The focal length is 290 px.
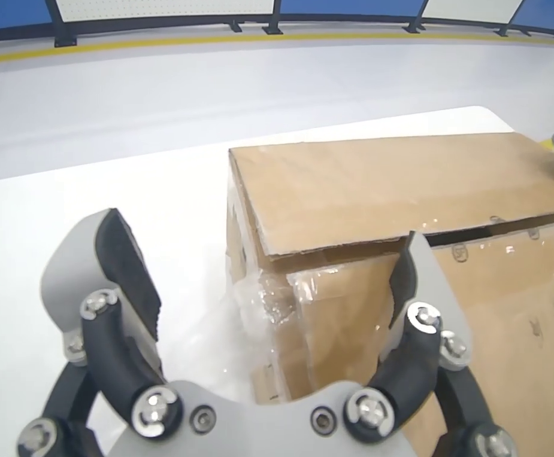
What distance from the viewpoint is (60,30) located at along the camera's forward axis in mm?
1668

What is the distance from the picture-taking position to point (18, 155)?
1182 mm

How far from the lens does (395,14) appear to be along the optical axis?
2.443m

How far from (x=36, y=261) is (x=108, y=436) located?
20.3 cm

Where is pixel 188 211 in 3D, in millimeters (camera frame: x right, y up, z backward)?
(-117, 23, -374)

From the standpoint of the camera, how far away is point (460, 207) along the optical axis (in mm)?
187

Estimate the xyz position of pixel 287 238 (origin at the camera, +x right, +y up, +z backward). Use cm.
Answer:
(0.5, -0.5, -14.4)

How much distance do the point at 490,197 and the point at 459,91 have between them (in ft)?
8.131

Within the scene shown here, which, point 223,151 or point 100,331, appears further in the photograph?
point 223,151

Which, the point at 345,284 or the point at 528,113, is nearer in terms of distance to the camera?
the point at 345,284

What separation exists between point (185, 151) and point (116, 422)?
34.8cm

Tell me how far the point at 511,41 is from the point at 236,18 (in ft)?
10.288

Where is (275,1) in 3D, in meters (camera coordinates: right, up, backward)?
(-0.012, 1.695, -2.029)

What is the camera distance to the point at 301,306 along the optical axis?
0.138 metres

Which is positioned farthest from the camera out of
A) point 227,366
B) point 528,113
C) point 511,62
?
point 511,62

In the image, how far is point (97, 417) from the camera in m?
0.240

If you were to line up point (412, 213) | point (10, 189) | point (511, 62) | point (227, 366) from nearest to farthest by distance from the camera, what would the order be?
point (412, 213)
point (227, 366)
point (10, 189)
point (511, 62)

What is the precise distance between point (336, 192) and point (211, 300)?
20.1cm

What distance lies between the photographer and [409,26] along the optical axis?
102.11 inches

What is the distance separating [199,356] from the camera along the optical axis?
0.922 ft

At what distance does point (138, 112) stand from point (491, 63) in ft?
10.052

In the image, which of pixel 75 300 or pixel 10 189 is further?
pixel 10 189

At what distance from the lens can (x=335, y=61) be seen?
2.068m
